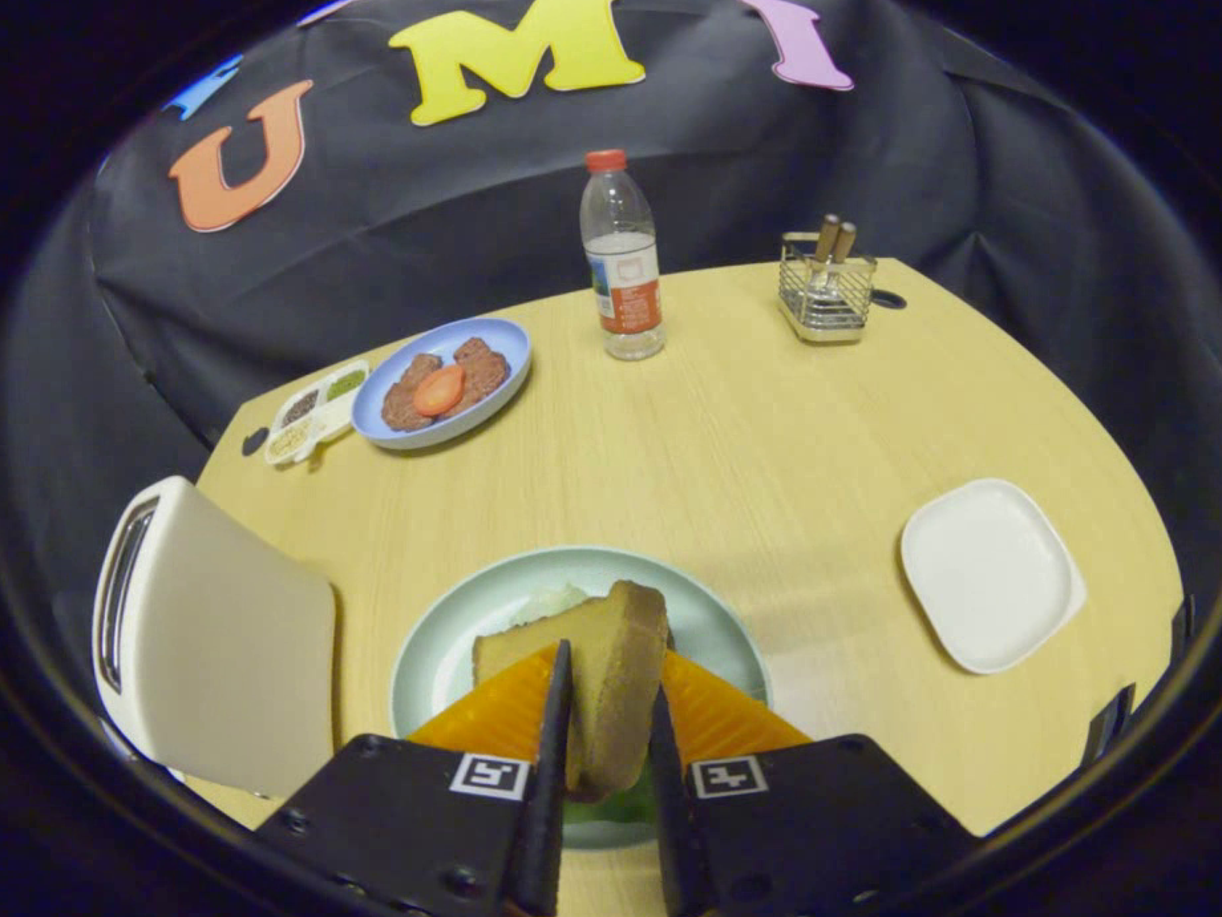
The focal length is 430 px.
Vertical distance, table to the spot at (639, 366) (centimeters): 0
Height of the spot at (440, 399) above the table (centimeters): 3
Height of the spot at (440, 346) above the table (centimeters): 3
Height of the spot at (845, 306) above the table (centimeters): 6
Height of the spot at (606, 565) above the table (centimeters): 2
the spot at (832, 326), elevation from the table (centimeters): 4
